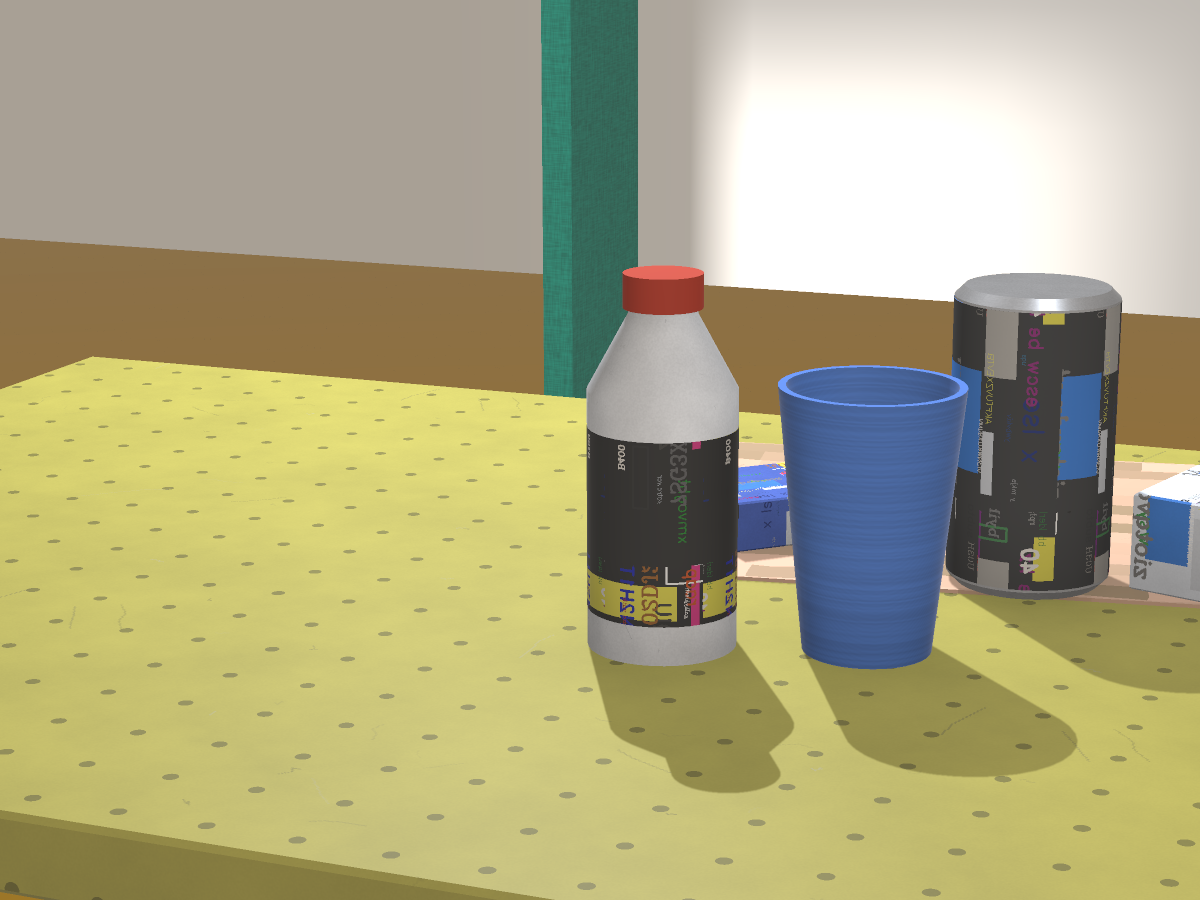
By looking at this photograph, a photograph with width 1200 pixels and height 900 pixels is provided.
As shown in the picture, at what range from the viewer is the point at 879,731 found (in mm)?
862

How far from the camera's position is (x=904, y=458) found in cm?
89.8

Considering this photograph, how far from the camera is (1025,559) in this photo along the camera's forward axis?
0.994 metres

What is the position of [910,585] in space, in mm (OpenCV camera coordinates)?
(114, 50, 917)

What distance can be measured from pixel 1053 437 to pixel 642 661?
18.9 centimetres

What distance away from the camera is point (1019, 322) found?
0.972 metres

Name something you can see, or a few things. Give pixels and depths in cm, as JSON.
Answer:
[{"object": "can", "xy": [1035, 434], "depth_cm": 98.1}]

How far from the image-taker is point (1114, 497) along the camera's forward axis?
1152 millimetres

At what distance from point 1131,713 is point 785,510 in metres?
0.230

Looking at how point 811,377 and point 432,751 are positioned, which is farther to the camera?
point 811,377

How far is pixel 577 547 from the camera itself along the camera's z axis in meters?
1.081

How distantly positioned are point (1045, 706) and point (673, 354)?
0.599 feet

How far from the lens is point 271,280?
19.632 feet

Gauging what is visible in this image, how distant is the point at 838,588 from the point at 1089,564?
137mm

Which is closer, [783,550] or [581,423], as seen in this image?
[783,550]

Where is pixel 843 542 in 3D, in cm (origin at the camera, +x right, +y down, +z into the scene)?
(8.8, 3.4, 91.1)

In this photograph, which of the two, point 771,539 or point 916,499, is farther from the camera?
point 771,539

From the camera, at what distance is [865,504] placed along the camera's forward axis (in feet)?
2.963
